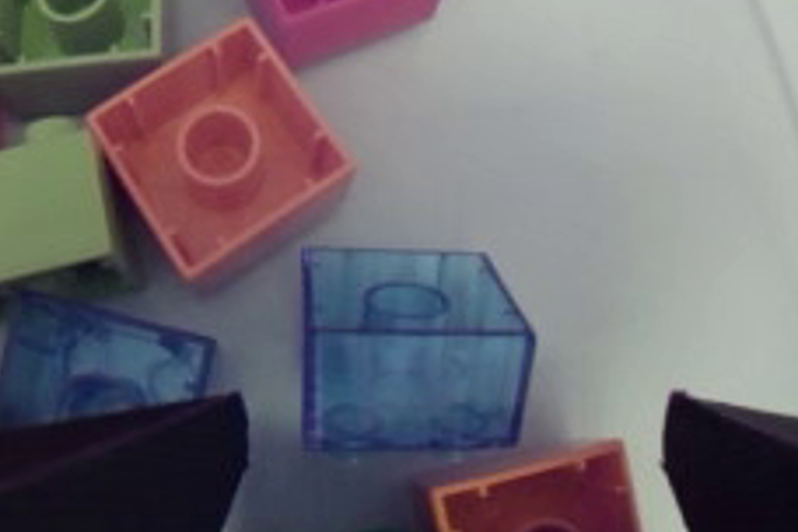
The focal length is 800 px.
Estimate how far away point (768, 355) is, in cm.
15.4
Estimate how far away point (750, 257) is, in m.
0.16
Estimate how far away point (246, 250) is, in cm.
12.1
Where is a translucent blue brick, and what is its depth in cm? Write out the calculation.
Pixel: (421, 407)
Endpoints: (306, 350), (533, 350)
Size in the image = 533 − 306 = 227 px
Real size ≈ 3.1 cm
Distance = focal length × real size / size in the image = 800 × 3.1 / 227 = 10.9 cm
